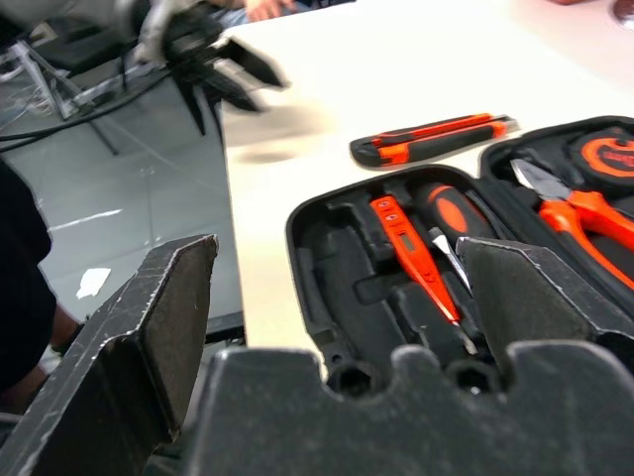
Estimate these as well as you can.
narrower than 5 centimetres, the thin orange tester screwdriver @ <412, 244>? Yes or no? yes
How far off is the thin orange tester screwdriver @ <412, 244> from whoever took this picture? approx. 25.0 centimetres
